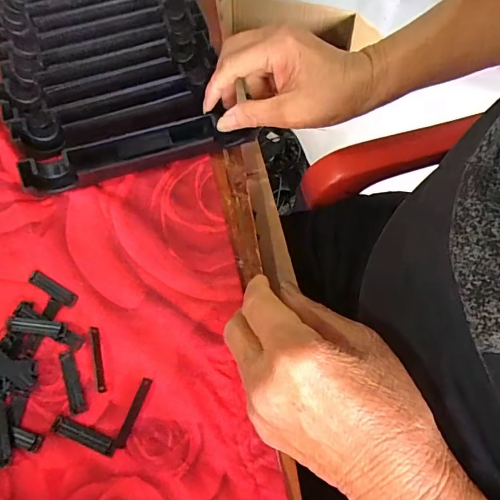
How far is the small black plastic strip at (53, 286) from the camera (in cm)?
32.3
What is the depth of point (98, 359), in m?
0.297
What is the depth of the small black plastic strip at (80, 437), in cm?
28.1
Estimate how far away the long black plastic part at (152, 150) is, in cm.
36.2
